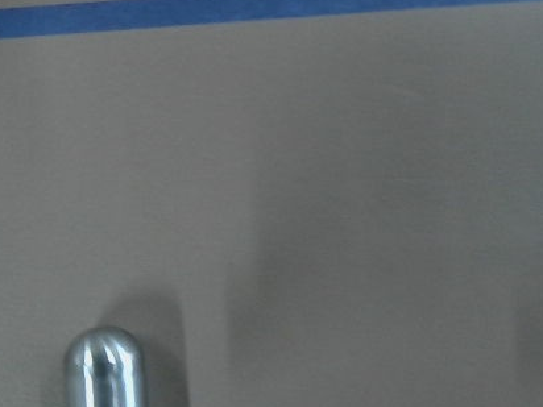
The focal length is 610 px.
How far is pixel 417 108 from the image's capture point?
0.199 m

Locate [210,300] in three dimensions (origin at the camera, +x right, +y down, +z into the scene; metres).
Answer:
(-0.020, 0.031, 0.197)

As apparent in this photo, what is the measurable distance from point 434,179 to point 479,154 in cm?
1.6

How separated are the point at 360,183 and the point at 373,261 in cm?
2.5

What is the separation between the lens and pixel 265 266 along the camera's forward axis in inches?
7.77

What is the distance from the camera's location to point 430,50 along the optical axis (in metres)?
0.199

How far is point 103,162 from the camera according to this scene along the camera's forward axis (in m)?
0.197

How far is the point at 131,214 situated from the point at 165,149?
2.4 cm

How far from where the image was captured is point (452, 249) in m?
0.199

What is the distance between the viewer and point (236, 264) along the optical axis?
197 mm

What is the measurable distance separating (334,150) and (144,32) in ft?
0.240

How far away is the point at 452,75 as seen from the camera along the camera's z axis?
19.9cm

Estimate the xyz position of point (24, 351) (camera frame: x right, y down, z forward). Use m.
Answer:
(-0.081, 0.049, 0.196)

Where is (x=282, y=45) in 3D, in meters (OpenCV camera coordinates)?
(0.004, -0.051, 0.198)

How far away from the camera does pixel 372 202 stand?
7.81 inches

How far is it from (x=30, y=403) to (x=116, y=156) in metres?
0.086

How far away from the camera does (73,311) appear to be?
19.6 cm

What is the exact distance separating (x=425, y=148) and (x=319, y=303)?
59 mm
